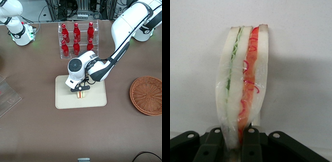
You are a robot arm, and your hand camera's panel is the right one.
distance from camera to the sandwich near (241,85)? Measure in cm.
13.4 cm.
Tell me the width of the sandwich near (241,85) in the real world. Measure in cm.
4.6 cm.
